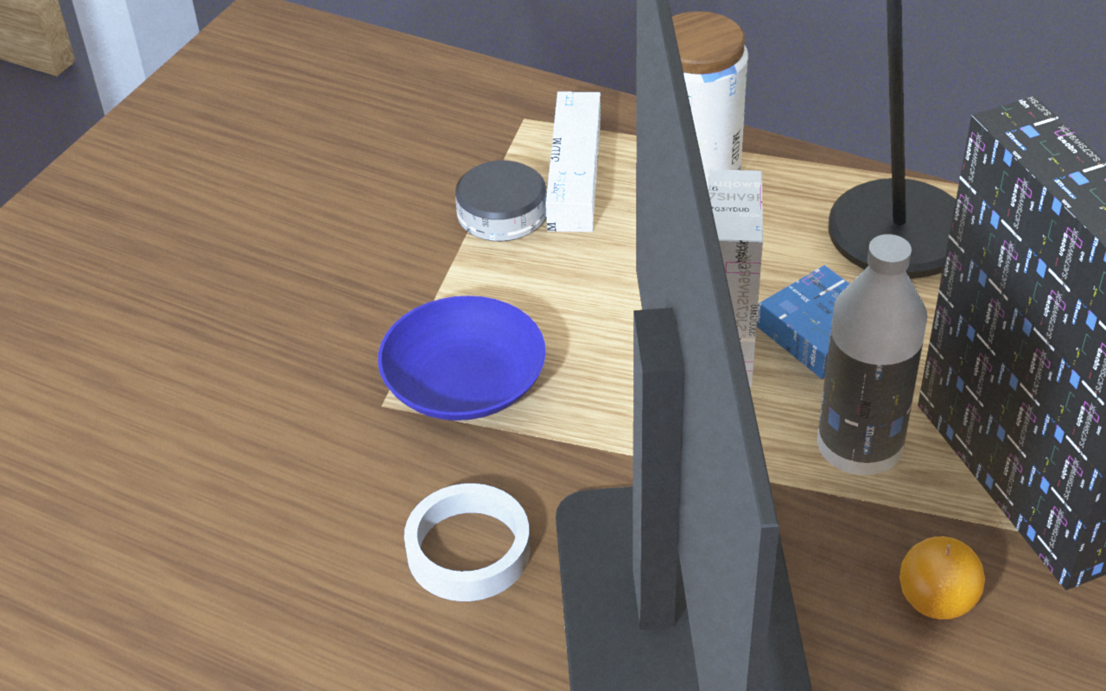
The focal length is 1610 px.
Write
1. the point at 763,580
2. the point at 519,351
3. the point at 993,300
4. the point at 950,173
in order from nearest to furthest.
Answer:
the point at 763,580 → the point at 993,300 → the point at 519,351 → the point at 950,173

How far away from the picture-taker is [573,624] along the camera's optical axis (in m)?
1.178

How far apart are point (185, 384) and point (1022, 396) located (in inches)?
27.11

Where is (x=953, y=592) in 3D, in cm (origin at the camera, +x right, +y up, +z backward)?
(28.5, -17.6, -114.6)

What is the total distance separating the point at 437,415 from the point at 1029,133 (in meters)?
0.507

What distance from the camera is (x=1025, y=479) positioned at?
1.203m

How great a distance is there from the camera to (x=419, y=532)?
123.7 cm

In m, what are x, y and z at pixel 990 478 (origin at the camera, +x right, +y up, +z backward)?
(0.340, -0.104, -1.252)

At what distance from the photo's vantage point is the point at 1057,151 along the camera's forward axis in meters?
1.089

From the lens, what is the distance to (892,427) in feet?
4.089

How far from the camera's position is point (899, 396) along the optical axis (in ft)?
4.012

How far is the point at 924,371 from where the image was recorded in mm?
1303

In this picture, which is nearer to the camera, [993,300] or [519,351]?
[993,300]

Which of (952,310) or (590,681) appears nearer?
(590,681)

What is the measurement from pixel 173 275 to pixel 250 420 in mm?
207

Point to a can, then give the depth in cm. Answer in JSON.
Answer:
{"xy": [501, 200], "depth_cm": 148.3}

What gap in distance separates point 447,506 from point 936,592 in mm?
376

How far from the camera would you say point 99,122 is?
1.648 metres
